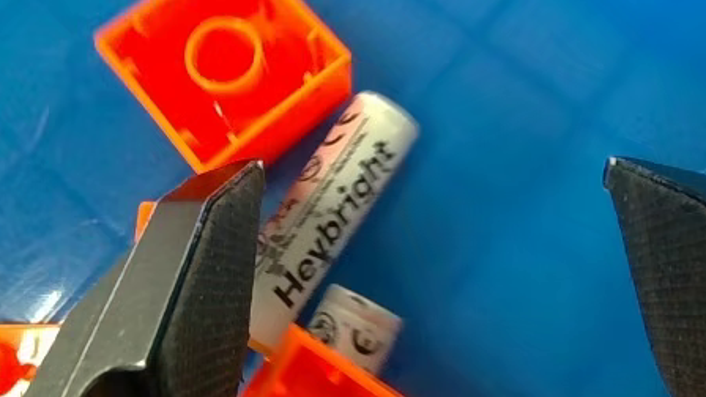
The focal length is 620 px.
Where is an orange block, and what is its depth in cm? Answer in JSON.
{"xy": [227, 59], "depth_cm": 12.1}
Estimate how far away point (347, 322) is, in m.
0.11
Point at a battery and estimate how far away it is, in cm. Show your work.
Location: (349, 169)
Endpoints: (284, 198), (347, 241)
Span in pixels = √((347 - 284)² + (241 - 198)²) = 76 px
Actual span ≈ 1.4 cm
Distance from the camera = focal length · actual span / span in pixels = 620 · 1.4 / 76 = 11.4 cm
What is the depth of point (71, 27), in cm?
14.3
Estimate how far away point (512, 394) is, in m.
0.12
